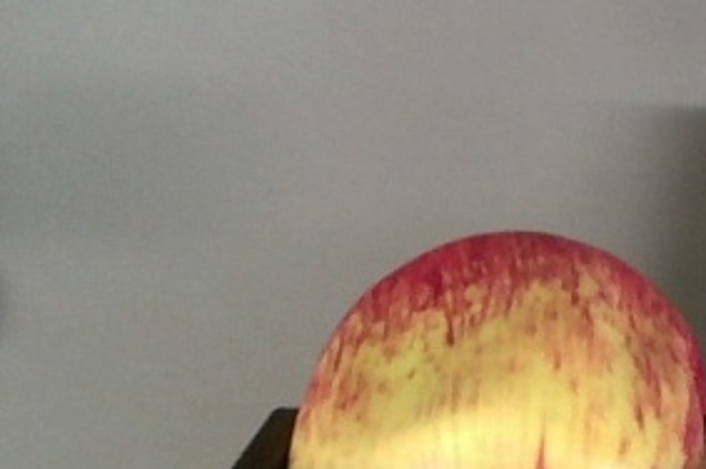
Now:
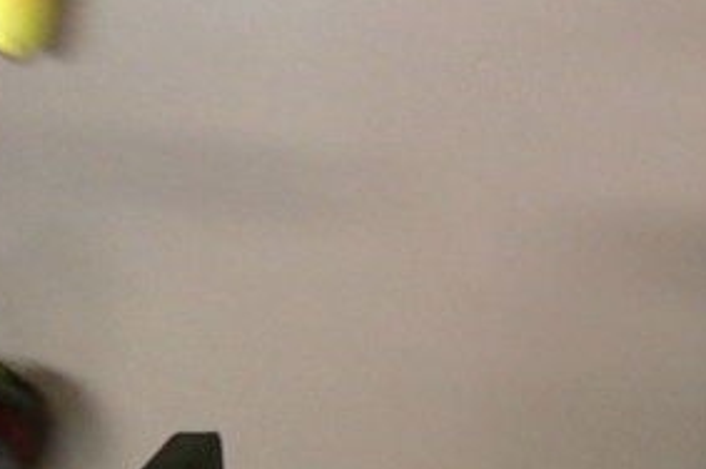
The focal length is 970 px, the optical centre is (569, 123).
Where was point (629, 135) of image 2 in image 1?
[419, 16]
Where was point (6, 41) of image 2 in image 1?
out of view
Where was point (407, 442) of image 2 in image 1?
[255, 282]
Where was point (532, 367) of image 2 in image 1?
[353, 212]
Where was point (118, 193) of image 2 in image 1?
out of view
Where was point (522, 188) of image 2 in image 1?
[335, 63]
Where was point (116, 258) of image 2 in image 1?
out of view
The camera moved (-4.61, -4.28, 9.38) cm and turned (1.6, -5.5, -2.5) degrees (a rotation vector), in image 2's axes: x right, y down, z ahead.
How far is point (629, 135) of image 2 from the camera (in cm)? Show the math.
In image 1: (419, 16)
Lens distortion: small
Corrected for the turn = (419, 16) rotated by (-1.6, 5.5, 2.5) degrees = (518, 40)
Parallax in x = 518 − 629 = -111 px
Pixels from centre = 518 − 569 = -51 px
Depth = (focal length × move right − pixels from centre × move ahead) ÷ parallax = (970 × (-4.61) − (-51) × 9.38) ÷ (-111) = (-4471.7 − (-478.38)) ÷ (-111) = -3993.32 ÷ (-111) = 36.0 cm
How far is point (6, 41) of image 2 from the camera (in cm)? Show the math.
In image 1: out of view, so can't triangulate
Depth ≈ 33.9 cm
